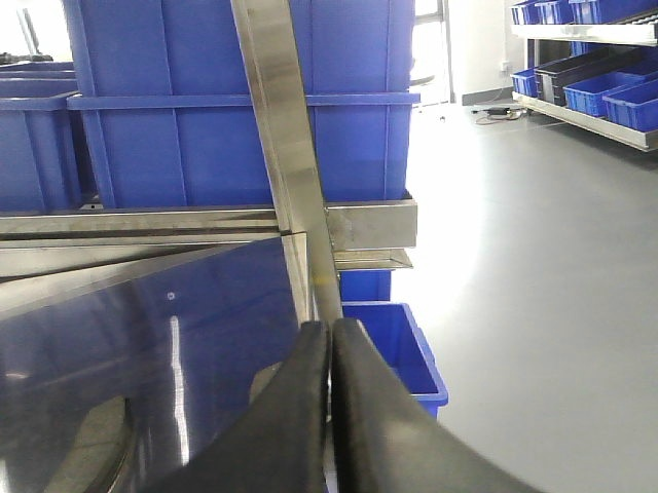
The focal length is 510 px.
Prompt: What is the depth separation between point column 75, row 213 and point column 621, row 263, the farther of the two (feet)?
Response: 4.3

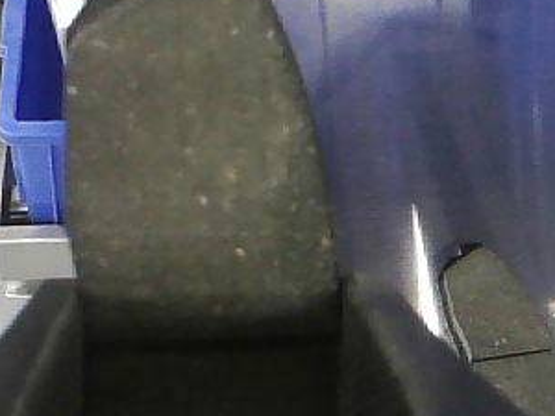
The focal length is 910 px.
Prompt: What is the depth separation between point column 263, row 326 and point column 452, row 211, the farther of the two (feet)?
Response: 1.0

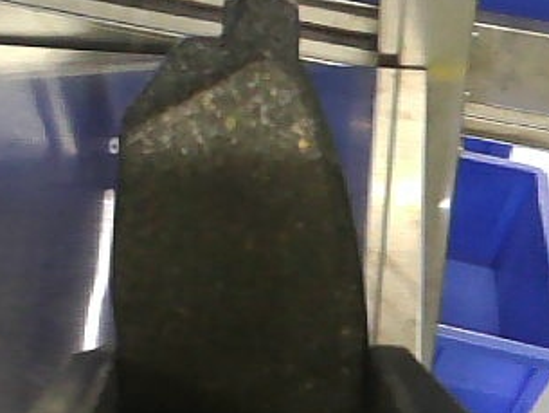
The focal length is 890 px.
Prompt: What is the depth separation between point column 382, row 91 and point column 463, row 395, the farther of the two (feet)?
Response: 1.6

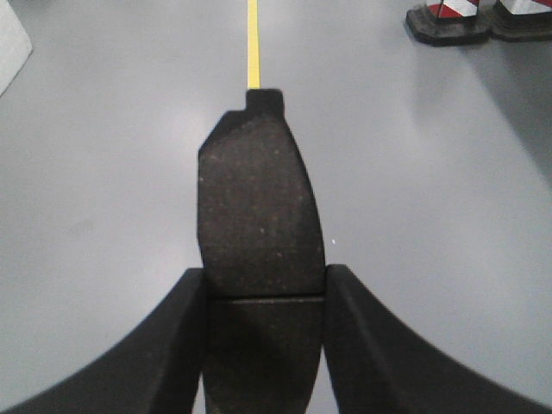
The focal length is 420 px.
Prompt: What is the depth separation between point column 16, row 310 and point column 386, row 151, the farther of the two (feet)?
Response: 1.2

